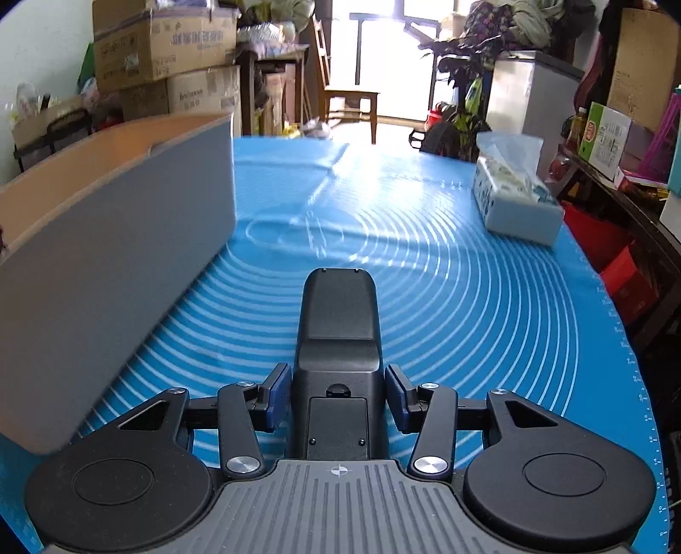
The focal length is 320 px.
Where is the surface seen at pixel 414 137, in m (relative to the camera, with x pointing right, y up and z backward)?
(0.248, 0.545, -0.951)

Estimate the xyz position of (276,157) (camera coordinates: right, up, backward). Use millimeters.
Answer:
(-104, 230, -472)

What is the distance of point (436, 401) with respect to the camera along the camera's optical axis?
0.085 m

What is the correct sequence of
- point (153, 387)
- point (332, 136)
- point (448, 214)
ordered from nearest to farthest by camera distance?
point (153, 387)
point (448, 214)
point (332, 136)

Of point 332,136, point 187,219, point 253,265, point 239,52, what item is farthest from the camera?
point 332,136

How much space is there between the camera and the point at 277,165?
0.441 metres

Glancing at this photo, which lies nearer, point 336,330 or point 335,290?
point 336,330

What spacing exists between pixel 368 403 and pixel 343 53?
315.1 cm

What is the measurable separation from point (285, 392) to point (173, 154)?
0.504 ft

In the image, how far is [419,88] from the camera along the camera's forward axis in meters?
2.447

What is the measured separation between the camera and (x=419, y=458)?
61mm

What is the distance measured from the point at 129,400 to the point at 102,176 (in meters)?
0.270

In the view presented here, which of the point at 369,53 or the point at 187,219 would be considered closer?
the point at 187,219

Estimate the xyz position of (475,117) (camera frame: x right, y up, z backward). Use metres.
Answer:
(0.429, 0.579, -0.828)

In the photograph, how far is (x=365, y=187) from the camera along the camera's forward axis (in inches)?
15.22

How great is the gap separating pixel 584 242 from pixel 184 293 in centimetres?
103.3

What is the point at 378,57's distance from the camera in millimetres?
2305

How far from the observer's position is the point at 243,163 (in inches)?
17.72

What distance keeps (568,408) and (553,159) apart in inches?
52.59

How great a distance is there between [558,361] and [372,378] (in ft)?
0.533

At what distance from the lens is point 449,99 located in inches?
94.66

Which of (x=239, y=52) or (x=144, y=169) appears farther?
(x=239, y=52)

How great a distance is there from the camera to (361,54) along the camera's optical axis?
2.294m
